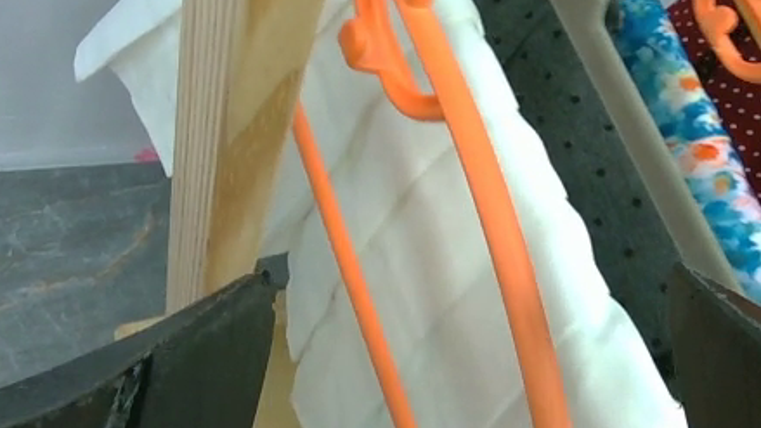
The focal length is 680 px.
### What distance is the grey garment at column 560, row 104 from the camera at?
33.4 centimeters.

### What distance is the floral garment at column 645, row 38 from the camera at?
42.5 centimeters.

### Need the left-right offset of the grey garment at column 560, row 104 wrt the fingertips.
Right 4.3 centimeters.

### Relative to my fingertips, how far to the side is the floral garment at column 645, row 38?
Right 10.8 centimeters.

